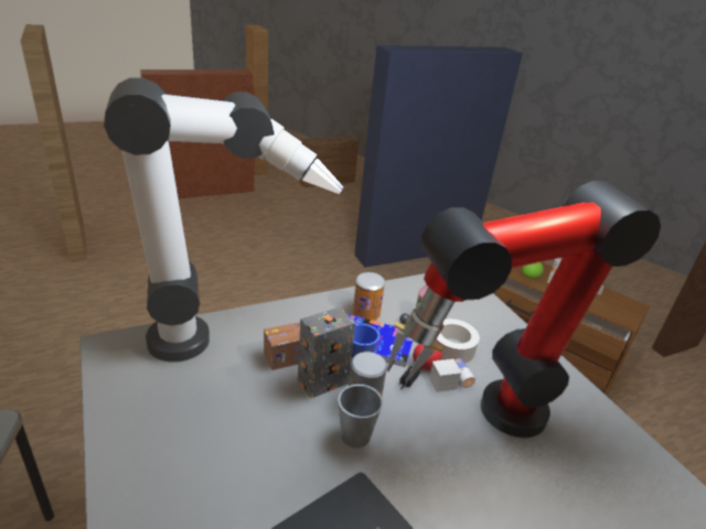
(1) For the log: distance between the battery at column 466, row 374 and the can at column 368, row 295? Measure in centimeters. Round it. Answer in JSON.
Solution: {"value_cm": 30}
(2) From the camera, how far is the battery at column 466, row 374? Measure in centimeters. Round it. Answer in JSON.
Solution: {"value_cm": 118}
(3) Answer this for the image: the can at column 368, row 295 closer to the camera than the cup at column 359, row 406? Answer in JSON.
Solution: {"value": false}
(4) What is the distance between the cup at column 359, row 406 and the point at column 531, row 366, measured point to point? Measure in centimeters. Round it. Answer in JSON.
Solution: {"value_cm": 34}
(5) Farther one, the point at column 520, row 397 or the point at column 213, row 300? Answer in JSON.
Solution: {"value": "point at column 213, row 300"}
